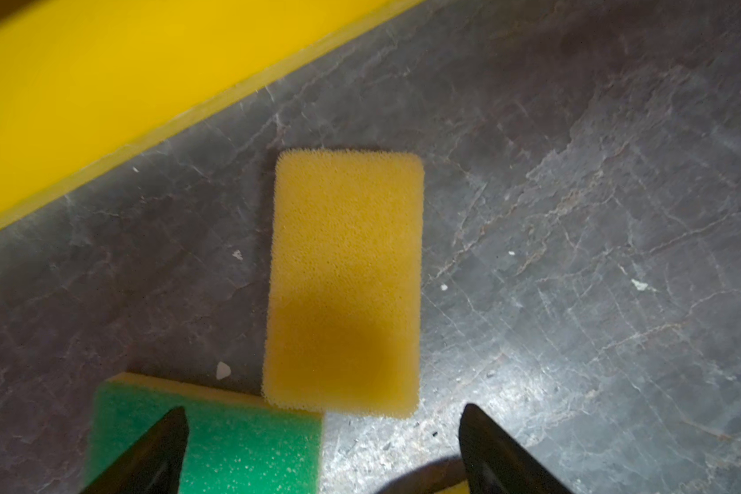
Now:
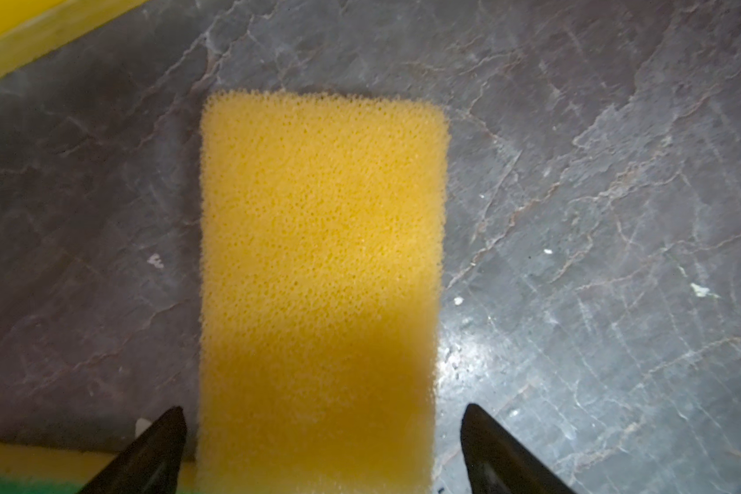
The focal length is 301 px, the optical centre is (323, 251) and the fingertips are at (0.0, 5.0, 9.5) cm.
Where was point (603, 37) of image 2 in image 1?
[543, 106]
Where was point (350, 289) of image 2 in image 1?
[362, 266]
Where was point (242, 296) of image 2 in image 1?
[295, 269]
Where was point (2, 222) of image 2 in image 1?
[147, 229]
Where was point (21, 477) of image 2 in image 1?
[150, 386]
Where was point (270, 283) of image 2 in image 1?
[312, 261]
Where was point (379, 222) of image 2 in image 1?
[380, 225]
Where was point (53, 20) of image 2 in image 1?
[192, 113]
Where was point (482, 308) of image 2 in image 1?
[462, 293]
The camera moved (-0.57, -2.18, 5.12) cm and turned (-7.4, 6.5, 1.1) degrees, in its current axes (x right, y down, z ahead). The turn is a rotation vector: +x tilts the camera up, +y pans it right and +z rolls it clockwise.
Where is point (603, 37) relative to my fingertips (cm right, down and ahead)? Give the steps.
Match in image 1: (543, 106)
Lens distortion: small
With the camera's turn undone = (543, 106) rotated by (7.4, -6.5, -1.1) degrees = (505, 64)
Shift in x = 505 - 603 = -98 px
Pixels from centre = 505 - 323 = 182 px
Depth = (focal length * move right - pixels from centre * move ahead) / shift = (301 * (-0.57) - 182 * 5.12) / (-98) = (-171.57 - 931.84) / (-98) = -1103.41 / (-98) = 11.3 cm
Right of the camera ≈ 10.6 cm
Down from the camera ≈ -7.6 cm
From the fingertips = (right, down, depth) - fingertips = (10.6, -7.6, 11.3) - (0.0, 5.0, 9.5) = (10.6, -12.6, 1.8) cm
Would the fingertips close on that exact spot? no
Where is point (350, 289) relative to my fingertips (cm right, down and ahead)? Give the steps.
Match in image 1: (362, 266)
Lens distortion: small
With the camera's turn undone = (362, 266) rotated by (7.4, -6.5, -1.1) degrees = (328, 227)
Shift in y = 227 - 289 = -62 px
Pixels from centre = 227 - 251 = -24 px
Depth = (focal length * move down - pixels from centre * move ahead) / shift = (301 * (-2.18) - (-24) * 5.12) / (-62) = (-656.18 - (-122.88)) / (-62) = -533.3 / (-62) = 8.6 cm
Right of the camera = (x - centre x) * depth / focal length = (350 - 323) * 8.6 / 301 = 0.8 cm
Down from the camera = (y - centre y) * depth / focal length = (289 - 251) * 8.6 / 301 = 1.1 cm
From the fingertips = (right, down, depth) - fingertips = (0.8, 1.1, 8.6) - (0.0, 5.0, 9.5) = (0.8, -3.9, -0.9) cm
Would the fingertips close on that exact spot? no
